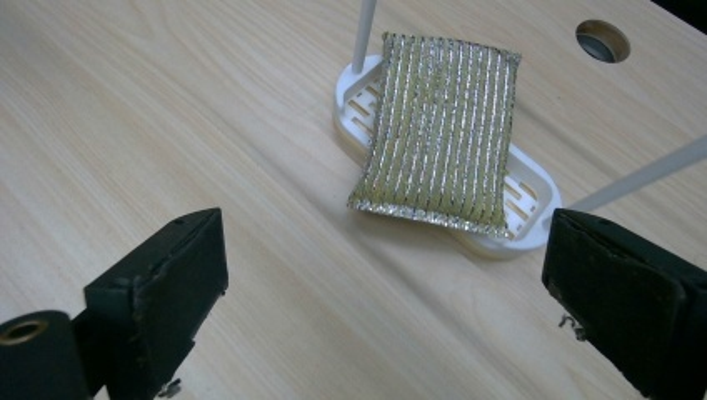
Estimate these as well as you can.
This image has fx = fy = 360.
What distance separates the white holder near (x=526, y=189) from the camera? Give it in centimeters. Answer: around 23.7cm
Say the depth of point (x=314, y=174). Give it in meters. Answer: around 0.243m
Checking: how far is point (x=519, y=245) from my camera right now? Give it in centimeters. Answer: around 21.8cm
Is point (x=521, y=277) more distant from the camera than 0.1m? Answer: yep
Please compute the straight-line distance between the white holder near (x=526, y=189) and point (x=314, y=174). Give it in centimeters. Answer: around 14.0cm
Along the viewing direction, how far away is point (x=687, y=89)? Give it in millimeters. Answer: around 308mm
